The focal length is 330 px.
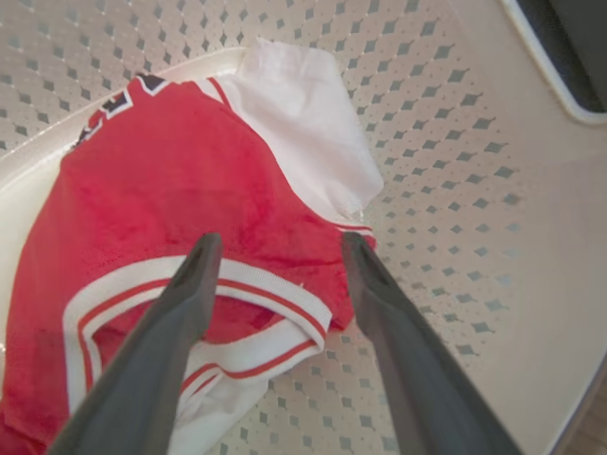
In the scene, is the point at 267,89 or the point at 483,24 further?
the point at 267,89

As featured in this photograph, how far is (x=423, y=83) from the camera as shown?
0.148 m

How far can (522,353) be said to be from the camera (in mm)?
117

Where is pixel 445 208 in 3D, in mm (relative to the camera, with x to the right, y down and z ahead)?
(73, -10, 167)

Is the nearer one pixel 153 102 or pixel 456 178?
pixel 456 178

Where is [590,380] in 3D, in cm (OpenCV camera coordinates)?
(8.5, 4.6, 9.6)

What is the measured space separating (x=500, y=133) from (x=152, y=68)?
186 millimetres

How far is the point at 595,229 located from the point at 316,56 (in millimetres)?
151

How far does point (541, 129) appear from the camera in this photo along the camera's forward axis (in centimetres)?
12.3

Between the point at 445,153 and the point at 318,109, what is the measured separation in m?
0.075

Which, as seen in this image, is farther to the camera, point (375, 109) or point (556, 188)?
point (375, 109)

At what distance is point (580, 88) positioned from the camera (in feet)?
0.936

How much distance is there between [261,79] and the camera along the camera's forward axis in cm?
19.9

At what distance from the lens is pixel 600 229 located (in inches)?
4.54

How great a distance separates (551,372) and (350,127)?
0.145 m

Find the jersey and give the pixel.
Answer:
(153, 188)

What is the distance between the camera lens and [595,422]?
0.088 meters

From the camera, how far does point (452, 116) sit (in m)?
0.147

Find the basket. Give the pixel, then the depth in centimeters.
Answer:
(497,155), 14.0 centimeters
